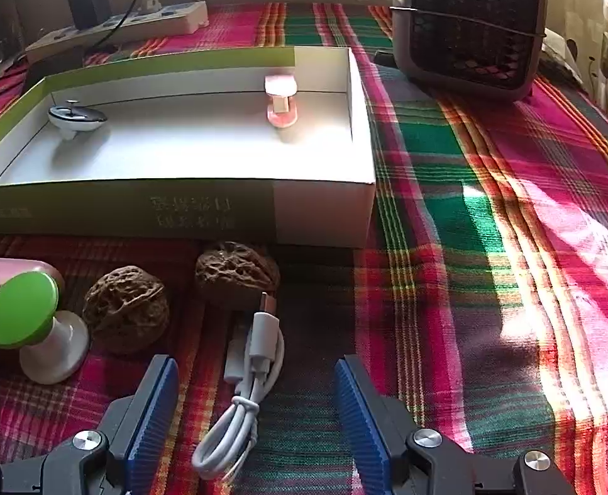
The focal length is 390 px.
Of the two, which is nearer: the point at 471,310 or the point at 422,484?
the point at 422,484

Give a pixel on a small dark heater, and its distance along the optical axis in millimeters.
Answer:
(469, 12), 221 millimeters

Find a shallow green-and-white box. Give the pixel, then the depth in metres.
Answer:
[166, 213], 0.154 metres

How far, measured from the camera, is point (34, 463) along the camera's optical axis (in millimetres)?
60

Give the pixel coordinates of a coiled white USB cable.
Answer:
[246,399]

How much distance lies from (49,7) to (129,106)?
1.545 feet

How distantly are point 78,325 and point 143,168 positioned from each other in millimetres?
104

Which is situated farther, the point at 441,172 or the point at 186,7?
the point at 186,7

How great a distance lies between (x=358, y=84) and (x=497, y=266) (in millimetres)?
116

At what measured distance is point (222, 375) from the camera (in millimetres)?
127

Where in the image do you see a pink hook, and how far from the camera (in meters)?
[280,102], 0.211 meters

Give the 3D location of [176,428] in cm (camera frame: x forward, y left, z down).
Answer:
(11.3, 4.1, 6.0)

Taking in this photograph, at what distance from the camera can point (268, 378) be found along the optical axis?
4.78 inches

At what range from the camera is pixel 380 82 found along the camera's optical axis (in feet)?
0.924

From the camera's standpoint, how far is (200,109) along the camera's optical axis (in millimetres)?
246

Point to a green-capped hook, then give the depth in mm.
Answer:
(20, 310), 107 mm

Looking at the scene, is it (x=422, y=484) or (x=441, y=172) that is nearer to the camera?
(x=422, y=484)

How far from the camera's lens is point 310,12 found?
1.449 feet

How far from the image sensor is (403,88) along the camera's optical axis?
274 millimetres

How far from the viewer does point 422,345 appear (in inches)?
5.34

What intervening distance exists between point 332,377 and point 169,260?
85 mm

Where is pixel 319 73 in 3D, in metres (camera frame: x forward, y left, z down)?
(0.249, -0.013, -0.119)

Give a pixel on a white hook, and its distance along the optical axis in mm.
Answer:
[76, 118], 215 mm
